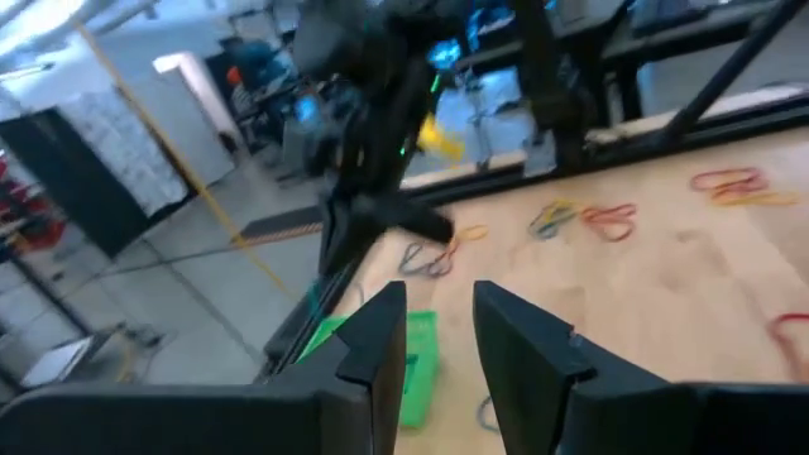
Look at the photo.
Prompt: Is the green basket at pixel (422,320) less than 0.7 meters from where the fingers end? Yes or no?
Response: Yes

